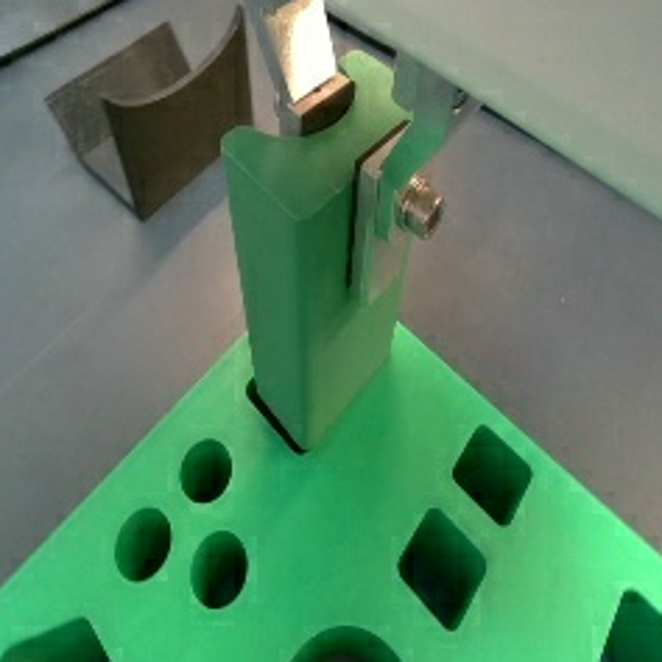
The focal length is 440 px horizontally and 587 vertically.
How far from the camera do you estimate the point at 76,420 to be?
0.244 m

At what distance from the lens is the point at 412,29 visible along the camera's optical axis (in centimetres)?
7.8

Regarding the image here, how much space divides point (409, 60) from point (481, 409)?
136 millimetres

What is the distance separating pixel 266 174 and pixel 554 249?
0.270 meters

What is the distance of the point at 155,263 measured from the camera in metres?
0.302

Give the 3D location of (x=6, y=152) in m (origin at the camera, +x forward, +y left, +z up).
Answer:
(0.352, 0.269, 0.112)

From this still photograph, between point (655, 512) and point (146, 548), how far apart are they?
0.257m

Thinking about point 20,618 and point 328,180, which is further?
point 20,618

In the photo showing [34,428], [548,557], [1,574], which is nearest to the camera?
[548,557]

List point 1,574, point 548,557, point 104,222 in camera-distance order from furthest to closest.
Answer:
point 104,222 > point 1,574 > point 548,557

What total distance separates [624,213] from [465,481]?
23.2 centimetres

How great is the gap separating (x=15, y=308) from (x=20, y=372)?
0.139 feet

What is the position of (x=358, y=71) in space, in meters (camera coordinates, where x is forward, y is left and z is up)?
(0.147, -0.009, 0.065)

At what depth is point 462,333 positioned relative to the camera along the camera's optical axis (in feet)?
0.932

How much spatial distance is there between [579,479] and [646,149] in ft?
0.712

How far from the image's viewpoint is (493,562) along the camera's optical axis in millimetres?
171

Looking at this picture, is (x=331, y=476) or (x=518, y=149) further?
(x=518, y=149)

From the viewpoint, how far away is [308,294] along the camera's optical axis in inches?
5.20

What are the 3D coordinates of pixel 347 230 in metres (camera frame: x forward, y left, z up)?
(0.131, -0.005, 0.023)

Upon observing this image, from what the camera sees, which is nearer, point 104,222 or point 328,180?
point 328,180

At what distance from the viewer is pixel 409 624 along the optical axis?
6.29 inches

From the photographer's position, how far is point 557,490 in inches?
7.33

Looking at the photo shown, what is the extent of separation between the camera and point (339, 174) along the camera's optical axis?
12.2 cm
